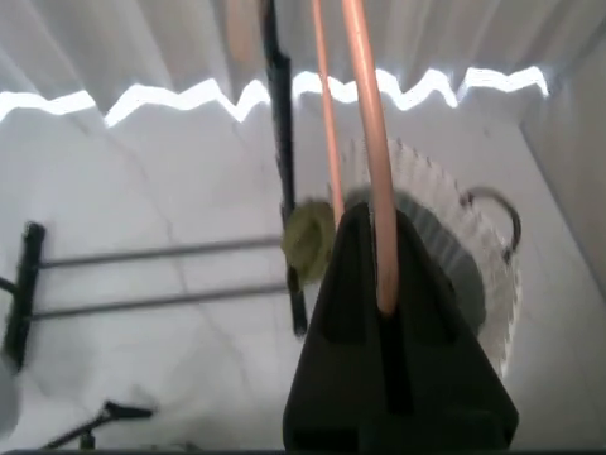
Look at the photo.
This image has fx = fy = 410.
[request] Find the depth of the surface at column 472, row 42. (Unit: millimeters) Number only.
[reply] 1261
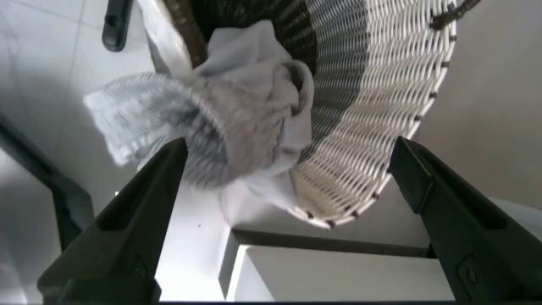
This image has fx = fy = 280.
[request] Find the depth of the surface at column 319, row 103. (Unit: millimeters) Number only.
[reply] 502
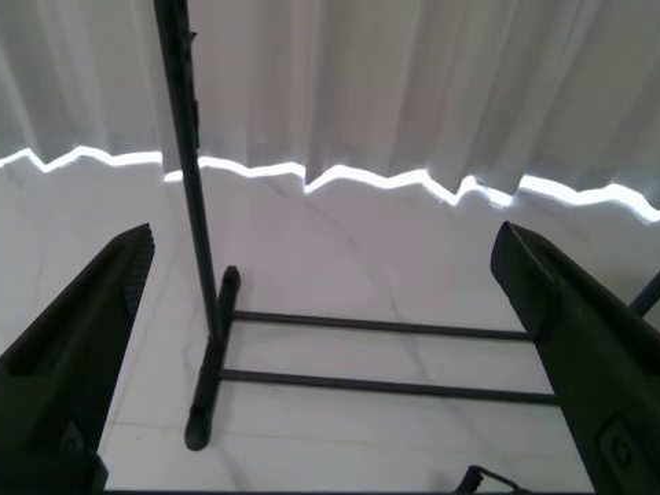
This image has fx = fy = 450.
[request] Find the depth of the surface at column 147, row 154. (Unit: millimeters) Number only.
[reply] 1296
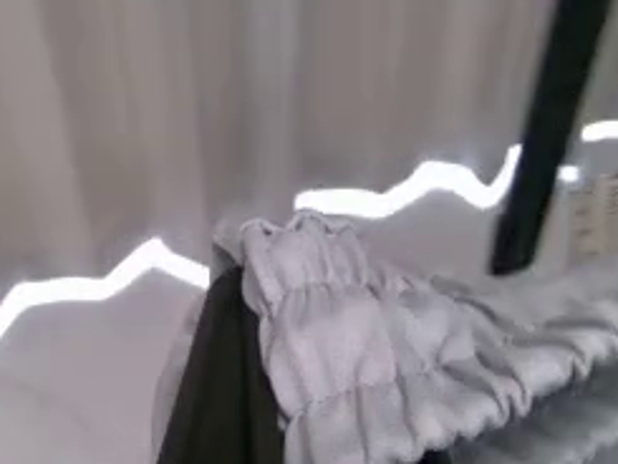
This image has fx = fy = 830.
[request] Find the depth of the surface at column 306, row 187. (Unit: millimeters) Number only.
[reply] 1539
